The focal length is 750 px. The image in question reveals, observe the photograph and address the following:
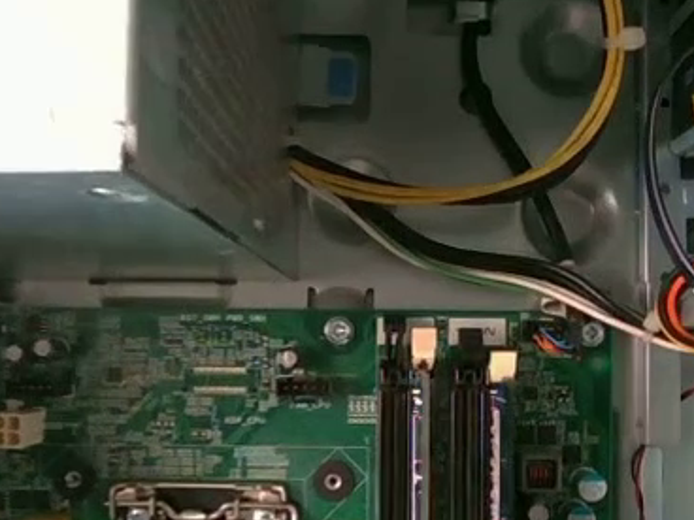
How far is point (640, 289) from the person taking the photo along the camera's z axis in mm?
221

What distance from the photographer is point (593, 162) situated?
8.99 inches

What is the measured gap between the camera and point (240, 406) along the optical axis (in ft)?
0.702

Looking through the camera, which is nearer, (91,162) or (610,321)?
(91,162)

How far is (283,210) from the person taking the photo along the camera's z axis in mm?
195

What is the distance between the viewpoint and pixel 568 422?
209mm

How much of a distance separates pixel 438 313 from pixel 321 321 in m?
0.034

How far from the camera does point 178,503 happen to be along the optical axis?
21.0cm

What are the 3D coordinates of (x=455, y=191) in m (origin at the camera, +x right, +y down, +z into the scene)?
(0.028, -0.017, 0.192)

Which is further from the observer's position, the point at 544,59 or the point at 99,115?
the point at 544,59

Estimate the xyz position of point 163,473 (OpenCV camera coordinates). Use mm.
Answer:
(-53, 62, 212)

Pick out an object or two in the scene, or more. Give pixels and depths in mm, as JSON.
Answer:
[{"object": "white end latches", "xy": [421, 343], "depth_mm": 199}, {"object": "green motherboard", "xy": [212, 396], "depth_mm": 215}]

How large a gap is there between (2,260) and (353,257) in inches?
3.76

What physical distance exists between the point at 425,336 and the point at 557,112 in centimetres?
8.3

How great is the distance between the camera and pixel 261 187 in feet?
0.529

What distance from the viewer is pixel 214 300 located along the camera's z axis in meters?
0.222

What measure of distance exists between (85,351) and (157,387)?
2.3 cm

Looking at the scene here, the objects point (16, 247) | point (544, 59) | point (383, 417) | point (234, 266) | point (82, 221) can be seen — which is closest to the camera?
point (82, 221)
